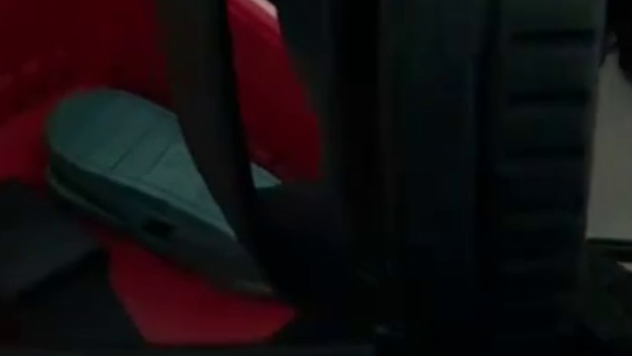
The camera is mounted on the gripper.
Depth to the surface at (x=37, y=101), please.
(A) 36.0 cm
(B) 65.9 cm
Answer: (B) 65.9 cm
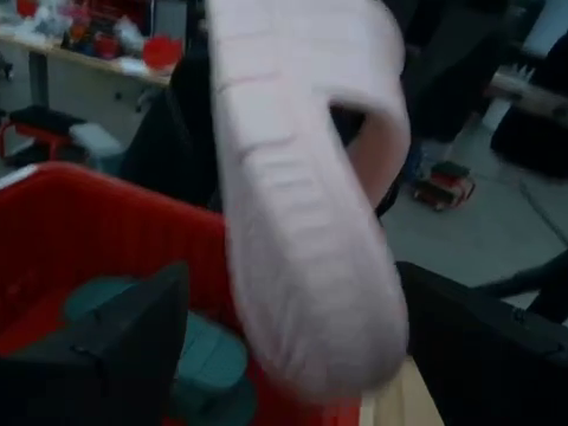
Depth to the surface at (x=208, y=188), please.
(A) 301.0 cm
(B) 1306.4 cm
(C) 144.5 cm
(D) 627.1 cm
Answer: (C) 144.5 cm
